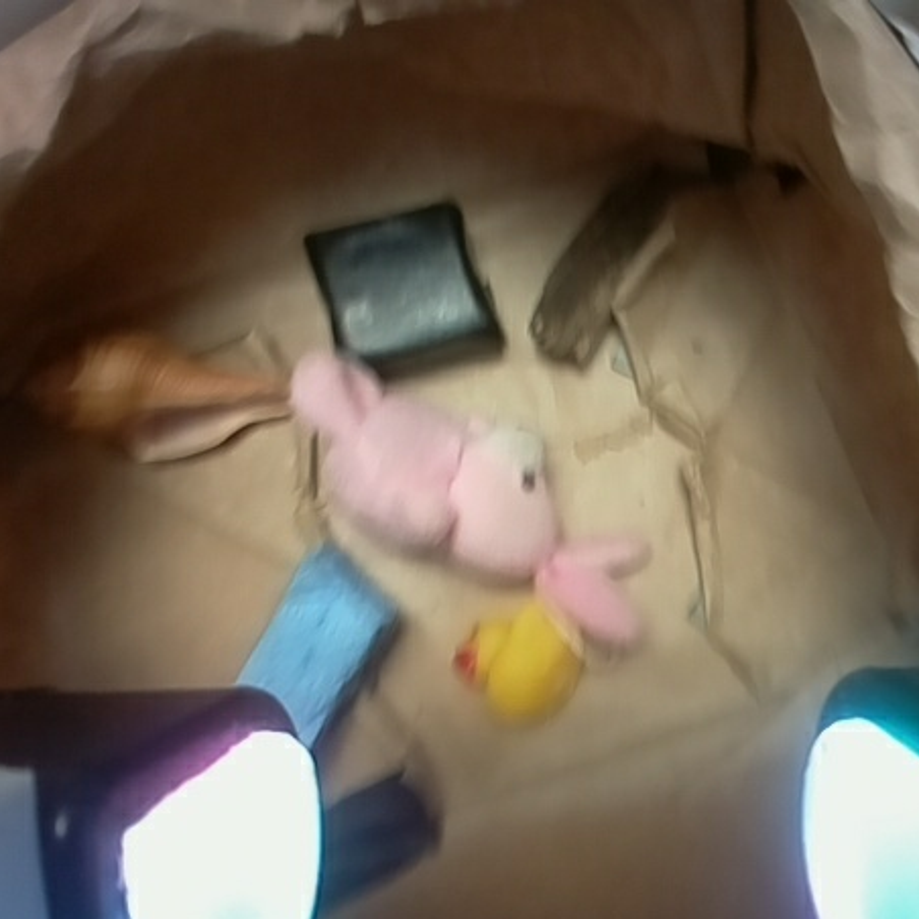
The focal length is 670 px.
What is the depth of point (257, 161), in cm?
18.3
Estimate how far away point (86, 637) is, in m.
0.196
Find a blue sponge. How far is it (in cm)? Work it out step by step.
Position in the image: (336, 625)
Opposite edges: (276, 613), (361, 676)
Span in the image = √((361 - 276)² + (676 - 613)²) = 106 px
Actual span ≈ 2.8 cm
Distance from the camera = focal length × actual span / span in the image = 670 × 2.8 / 106 = 17.7 cm
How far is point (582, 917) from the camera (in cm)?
19.1
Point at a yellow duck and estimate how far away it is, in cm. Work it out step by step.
Position in the image: (521, 659)
Opposite edges: (482, 623), (564, 705)
Span in the image = √((564 - 482)² + (705 - 623)²) = 116 px
Actual span ≈ 3.3 cm
Distance from the camera = focal length × actual span / span in the image = 670 × 3.3 / 116 = 19.1 cm
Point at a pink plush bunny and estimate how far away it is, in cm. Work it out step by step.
Position in the image: (430, 478)
Opposite edges: (293, 406), (632, 569)
Span in the image = √((632 - 293)² + (569 - 406)²) = 376 px
Actual span ≈ 10.6 cm
Distance from the camera = focal length × actual span / span in the image = 670 × 10.6 / 376 = 18.9 cm
